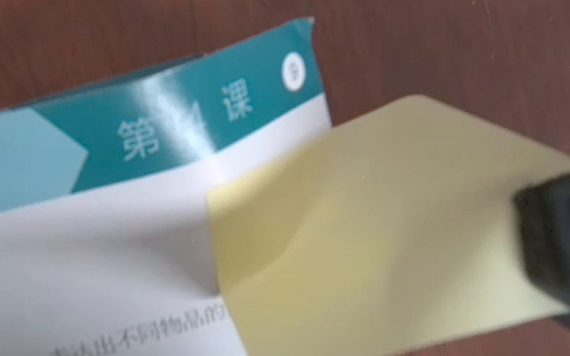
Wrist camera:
In camera coordinates, point [155, 214] has a depth of 3.9 inches.
In camera coordinates, point [50, 175] has a depth of 3.2 inches.
In camera coordinates, point [41, 157] has a depth of 3.2 inches.
In camera coordinates, point [171, 169] has a depth of 4.0 inches.
